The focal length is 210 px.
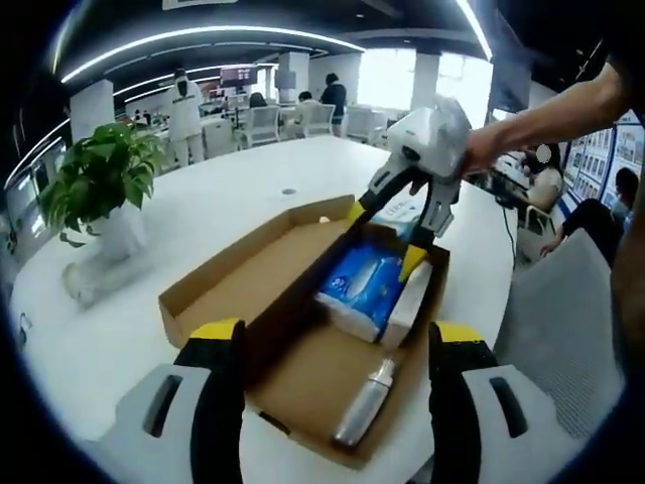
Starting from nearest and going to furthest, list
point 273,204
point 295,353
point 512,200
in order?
point 295,353
point 273,204
point 512,200

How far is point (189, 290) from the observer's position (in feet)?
0.825

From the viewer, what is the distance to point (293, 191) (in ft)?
1.959

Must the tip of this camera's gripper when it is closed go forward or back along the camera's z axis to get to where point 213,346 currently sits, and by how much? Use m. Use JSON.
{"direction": "back", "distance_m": 0.052}

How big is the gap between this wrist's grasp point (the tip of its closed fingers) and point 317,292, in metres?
0.143

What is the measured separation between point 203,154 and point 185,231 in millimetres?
2555

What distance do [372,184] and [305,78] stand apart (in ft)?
22.957

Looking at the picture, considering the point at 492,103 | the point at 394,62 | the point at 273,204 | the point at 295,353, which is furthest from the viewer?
the point at 394,62

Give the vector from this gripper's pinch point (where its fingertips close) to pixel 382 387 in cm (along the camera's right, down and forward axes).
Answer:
(5.7, 11.4, 5.6)

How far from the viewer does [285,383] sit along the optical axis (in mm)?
201

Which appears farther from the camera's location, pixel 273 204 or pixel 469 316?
pixel 273 204

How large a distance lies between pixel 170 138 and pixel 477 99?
5.533 metres

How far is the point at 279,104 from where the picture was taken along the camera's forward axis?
10.280ft

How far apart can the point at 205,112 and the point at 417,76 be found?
5112mm

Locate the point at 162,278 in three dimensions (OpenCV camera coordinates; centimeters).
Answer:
(-31.7, 8.4, 30.1)

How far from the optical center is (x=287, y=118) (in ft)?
9.866

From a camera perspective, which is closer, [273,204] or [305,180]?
[273,204]

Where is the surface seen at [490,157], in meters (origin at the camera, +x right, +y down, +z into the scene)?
(0.197, -0.095, 0.199)

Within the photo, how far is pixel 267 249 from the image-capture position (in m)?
0.354

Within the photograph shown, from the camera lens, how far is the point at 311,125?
2.737 meters

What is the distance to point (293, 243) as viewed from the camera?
33.6 cm

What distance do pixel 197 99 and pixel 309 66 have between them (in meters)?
5.345

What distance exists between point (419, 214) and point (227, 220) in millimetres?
428

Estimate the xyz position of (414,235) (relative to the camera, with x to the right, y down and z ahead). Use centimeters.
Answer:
(9.1, 0.2, 22.2)

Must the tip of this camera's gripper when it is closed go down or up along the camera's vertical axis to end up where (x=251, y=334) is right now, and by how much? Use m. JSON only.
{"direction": "down", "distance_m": 0.048}

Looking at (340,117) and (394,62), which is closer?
(340,117)

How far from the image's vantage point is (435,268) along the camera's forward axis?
0.295 m
